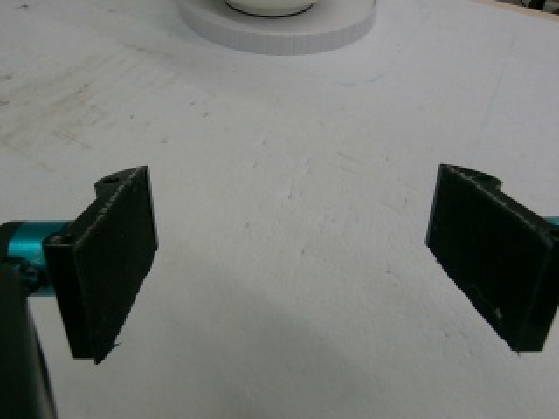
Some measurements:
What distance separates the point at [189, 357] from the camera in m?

roughly 0.136 metres

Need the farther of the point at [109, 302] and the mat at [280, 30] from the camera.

the mat at [280, 30]

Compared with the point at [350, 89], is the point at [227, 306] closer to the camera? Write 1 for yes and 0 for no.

1

